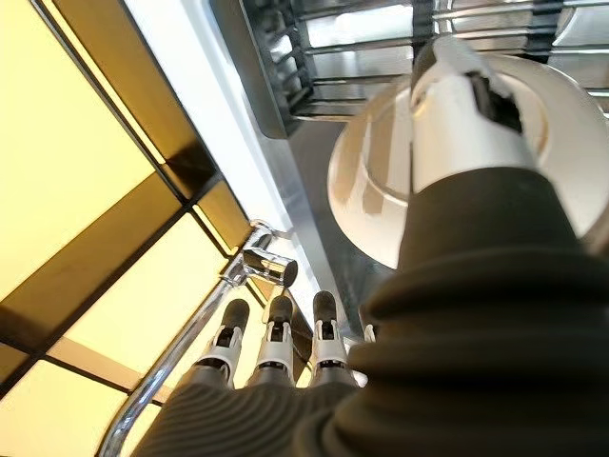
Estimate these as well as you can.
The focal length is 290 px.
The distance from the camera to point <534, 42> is 21.7 cm.
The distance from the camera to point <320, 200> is 38.0 cm.
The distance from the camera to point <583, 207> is 15.5 cm.
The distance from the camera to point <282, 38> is 24.6 cm.
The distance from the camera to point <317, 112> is 29.5 cm.
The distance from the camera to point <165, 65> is 30.3 cm.
